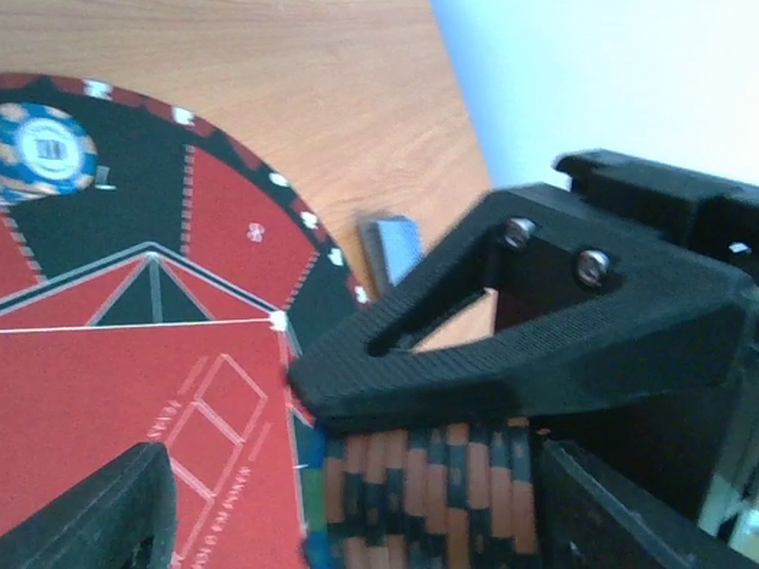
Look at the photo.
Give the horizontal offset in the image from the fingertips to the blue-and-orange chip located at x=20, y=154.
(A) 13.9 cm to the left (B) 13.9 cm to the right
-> (A) 13.9 cm to the left
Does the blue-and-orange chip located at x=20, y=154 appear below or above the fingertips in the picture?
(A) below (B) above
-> (B) above
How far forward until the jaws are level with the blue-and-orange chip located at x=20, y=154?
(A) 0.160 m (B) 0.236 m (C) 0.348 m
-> (A) 0.160 m
